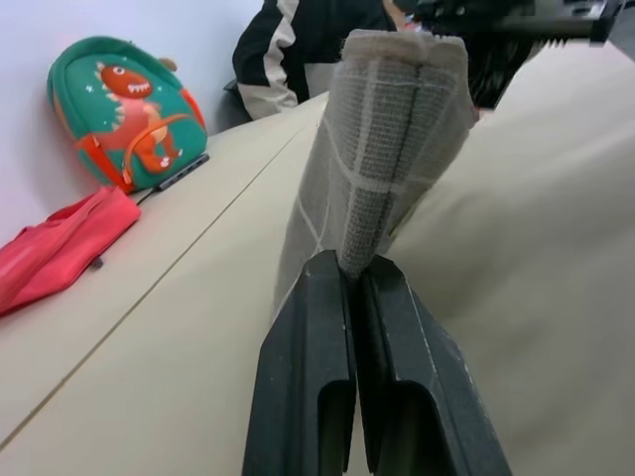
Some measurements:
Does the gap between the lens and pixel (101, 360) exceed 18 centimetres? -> yes
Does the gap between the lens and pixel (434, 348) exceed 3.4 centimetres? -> yes
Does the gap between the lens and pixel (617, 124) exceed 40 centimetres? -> no
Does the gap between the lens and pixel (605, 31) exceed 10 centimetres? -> yes
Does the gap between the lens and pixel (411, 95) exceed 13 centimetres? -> no
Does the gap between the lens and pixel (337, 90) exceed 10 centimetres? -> no
